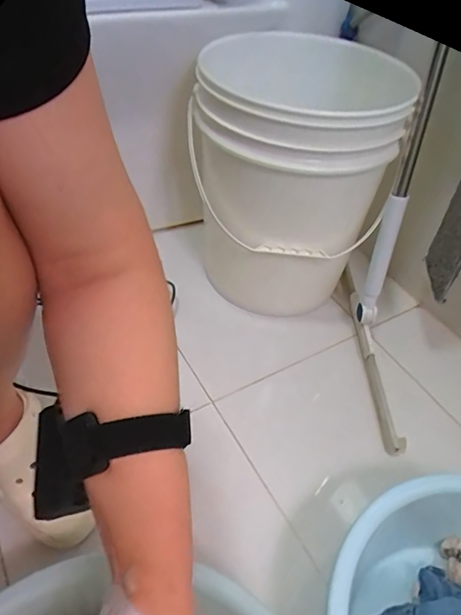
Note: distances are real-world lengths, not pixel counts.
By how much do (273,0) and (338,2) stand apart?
12.4 cm

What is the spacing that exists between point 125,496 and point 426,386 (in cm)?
56.6

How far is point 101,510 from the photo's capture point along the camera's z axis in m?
0.255

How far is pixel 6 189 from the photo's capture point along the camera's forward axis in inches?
8.64

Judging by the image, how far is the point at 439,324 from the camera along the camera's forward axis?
0.778 meters

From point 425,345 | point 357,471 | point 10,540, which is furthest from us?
point 425,345

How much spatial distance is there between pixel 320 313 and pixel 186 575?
0.600m

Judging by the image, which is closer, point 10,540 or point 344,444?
point 10,540

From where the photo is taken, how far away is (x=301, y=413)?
0.660m

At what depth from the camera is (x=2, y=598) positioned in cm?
35.7

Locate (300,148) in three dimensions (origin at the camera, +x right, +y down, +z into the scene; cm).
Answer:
(8.3, -18.9, 52.6)

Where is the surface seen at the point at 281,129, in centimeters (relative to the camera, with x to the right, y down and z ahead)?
(5.9, -20.6, 51.4)

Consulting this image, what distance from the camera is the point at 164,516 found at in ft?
0.818

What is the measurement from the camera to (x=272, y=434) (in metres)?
0.656

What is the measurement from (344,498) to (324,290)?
1.151 feet

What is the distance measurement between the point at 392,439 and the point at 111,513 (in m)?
0.458

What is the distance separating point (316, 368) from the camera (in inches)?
27.14

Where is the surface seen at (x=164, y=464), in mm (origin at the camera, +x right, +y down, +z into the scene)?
(-38, 91, 258)

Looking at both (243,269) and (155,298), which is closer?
(155,298)

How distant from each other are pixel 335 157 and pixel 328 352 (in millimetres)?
309

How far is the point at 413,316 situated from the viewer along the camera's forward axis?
2.619 ft

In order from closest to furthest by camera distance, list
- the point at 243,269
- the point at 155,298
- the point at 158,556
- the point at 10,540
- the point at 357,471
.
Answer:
the point at 158,556, the point at 155,298, the point at 10,540, the point at 357,471, the point at 243,269

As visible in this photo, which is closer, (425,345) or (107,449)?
(107,449)
